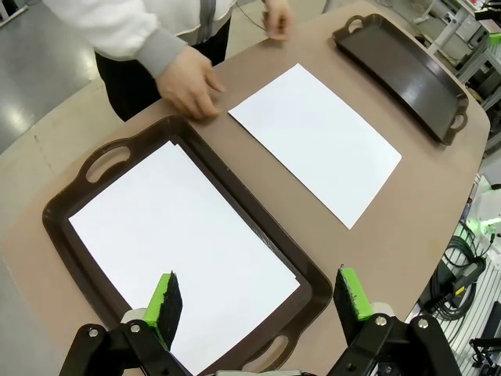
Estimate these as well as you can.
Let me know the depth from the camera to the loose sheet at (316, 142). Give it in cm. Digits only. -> 50.1
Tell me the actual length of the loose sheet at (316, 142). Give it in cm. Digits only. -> 29.5
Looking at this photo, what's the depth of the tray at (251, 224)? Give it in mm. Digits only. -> 427
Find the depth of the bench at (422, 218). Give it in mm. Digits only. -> 488
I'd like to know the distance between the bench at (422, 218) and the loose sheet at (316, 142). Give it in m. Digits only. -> 0.265
